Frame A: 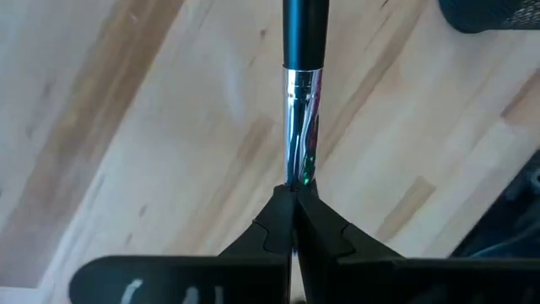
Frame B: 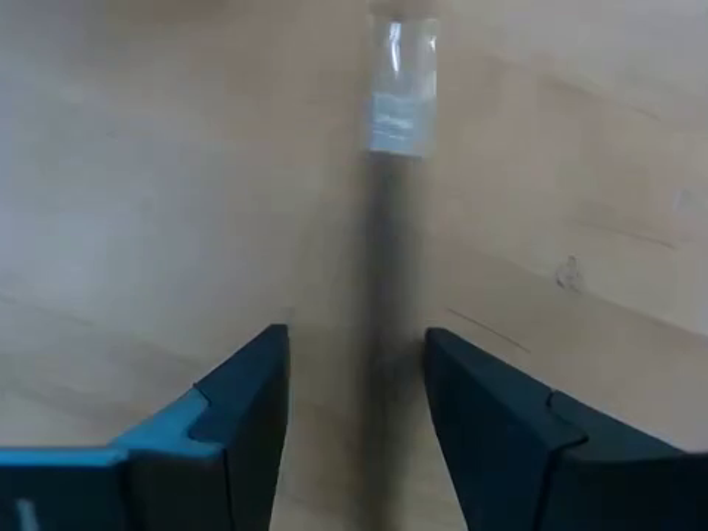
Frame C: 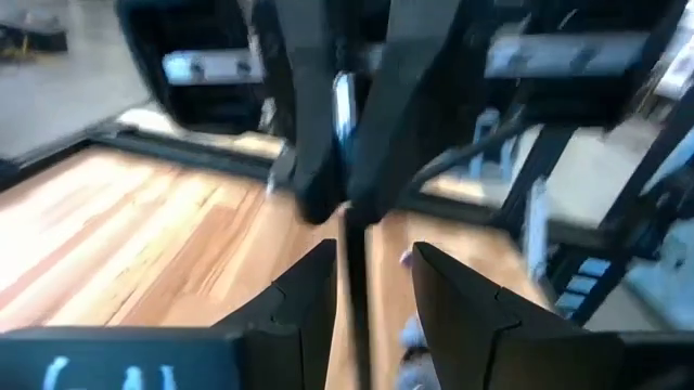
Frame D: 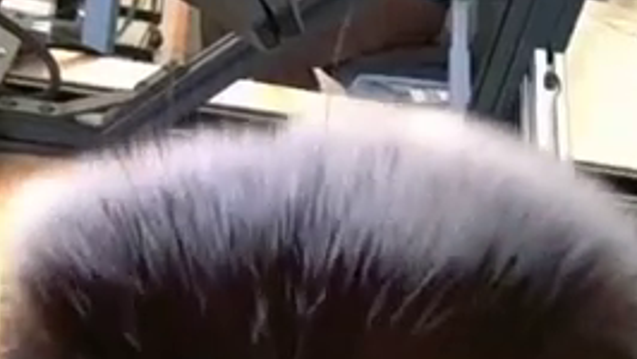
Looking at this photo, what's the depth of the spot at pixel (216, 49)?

The spot at pixel (216, 49) sits about 447 millimetres away.

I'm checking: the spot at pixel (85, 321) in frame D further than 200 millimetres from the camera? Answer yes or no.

no

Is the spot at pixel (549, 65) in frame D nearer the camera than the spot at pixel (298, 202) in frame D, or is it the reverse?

The spot at pixel (298, 202) in frame D, I think.

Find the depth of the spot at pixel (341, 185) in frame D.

Its depth is about 78 millimetres.

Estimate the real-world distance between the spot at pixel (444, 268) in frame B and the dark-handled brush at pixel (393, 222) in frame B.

Looks like 15 millimetres.

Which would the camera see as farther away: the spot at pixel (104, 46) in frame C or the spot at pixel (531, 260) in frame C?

the spot at pixel (104, 46) in frame C

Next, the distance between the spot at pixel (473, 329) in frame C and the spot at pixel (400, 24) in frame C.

Just about 80 millimetres.

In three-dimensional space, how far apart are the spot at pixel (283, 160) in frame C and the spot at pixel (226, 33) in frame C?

About 521 millimetres apart.

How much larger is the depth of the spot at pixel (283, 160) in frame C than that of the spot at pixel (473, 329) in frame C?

585 millimetres behind.

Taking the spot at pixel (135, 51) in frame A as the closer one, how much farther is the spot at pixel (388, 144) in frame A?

The spot at pixel (388, 144) in frame A is farther by 73 millimetres.

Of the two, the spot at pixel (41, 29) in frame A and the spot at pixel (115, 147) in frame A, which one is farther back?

That would be the spot at pixel (115, 147) in frame A.

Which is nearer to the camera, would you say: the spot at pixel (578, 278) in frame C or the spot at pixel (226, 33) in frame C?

The spot at pixel (226, 33) in frame C, by the look of it.

